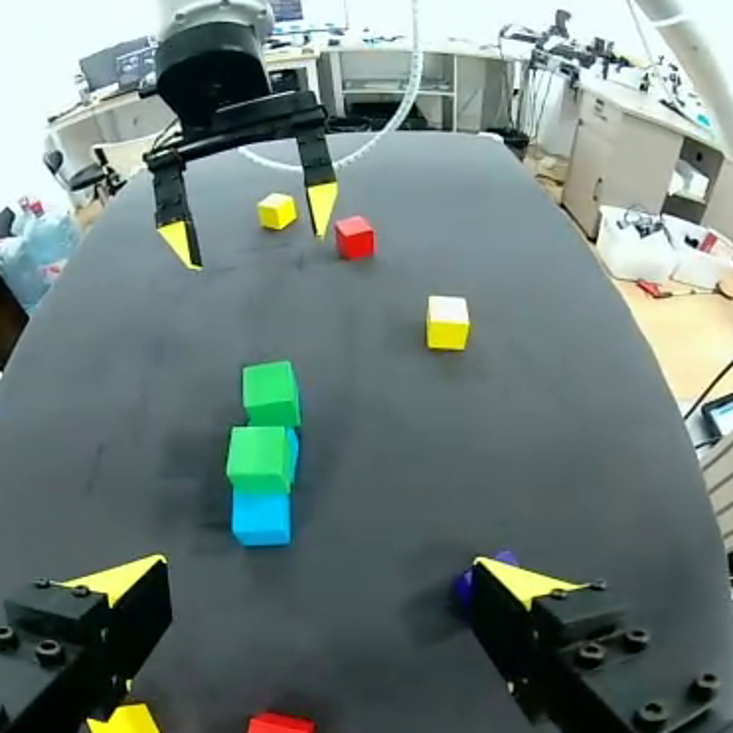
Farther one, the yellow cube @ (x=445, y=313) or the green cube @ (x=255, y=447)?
The yellow cube.
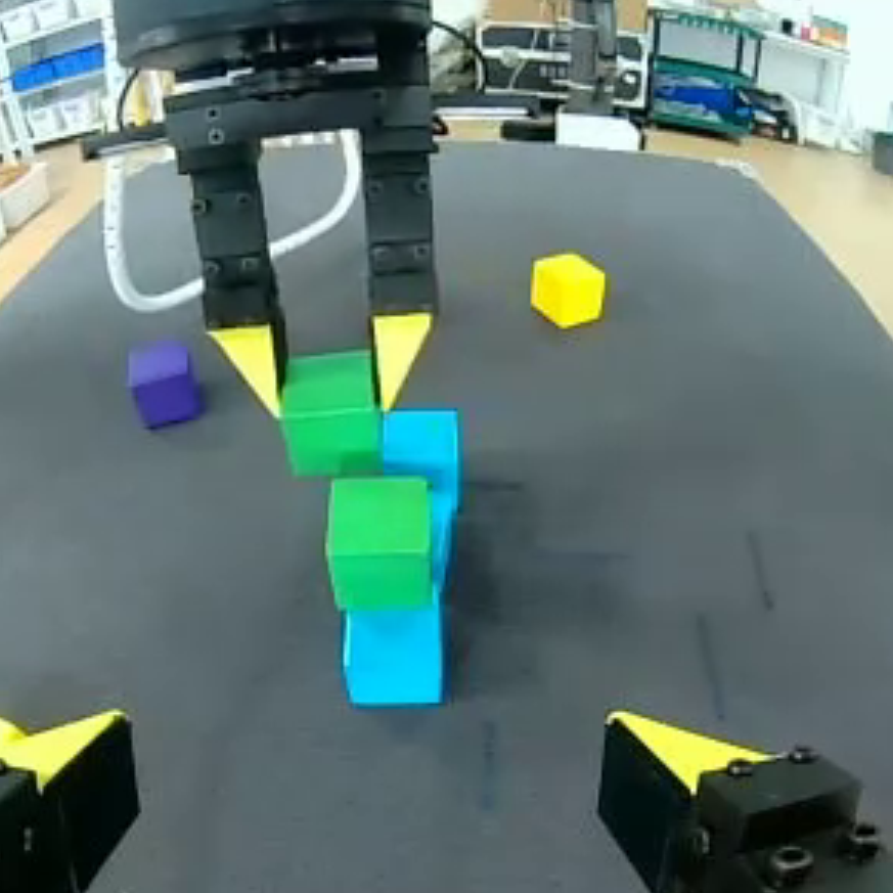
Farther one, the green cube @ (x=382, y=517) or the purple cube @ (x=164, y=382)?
The purple cube.
